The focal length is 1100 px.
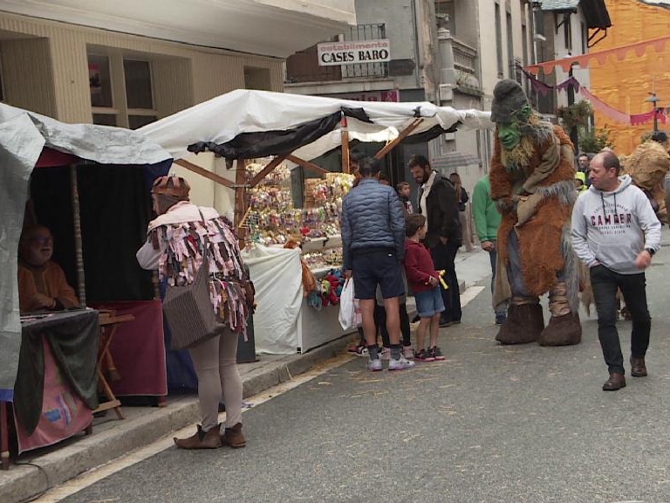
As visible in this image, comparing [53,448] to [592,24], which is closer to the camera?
[53,448]

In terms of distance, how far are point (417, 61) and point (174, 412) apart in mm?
20740

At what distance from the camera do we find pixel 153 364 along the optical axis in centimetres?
858

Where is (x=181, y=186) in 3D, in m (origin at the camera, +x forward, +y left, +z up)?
(7.39, 1.02, 0.44)

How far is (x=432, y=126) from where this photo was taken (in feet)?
48.1

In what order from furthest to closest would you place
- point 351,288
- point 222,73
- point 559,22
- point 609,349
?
point 559,22
point 222,73
point 351,288
point 609,349

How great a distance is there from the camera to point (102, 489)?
6.55 m

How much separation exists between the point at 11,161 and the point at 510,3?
34.0m

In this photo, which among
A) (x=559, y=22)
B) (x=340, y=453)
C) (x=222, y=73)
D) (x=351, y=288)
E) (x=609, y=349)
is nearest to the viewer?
(x=340, y=453)

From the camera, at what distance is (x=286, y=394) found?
9.51 metres

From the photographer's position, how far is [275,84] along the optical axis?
64.3 ft

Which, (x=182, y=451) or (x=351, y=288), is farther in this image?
(x=351, y=288)

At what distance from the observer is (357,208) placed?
396 inches

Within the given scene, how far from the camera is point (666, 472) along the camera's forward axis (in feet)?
19.5

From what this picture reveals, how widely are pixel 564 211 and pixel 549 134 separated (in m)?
0.79

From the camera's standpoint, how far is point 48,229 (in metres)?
8.40

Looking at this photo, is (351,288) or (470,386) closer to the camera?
(470,386)

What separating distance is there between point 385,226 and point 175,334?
3356 mm

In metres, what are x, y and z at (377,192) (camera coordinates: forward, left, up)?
(10.06, -0.39, 0.54)

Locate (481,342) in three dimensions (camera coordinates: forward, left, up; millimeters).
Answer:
(11730, -1568, -972)

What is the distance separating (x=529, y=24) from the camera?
42655 mm

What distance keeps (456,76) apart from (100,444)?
2353 cm

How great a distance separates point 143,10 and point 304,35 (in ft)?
16.6
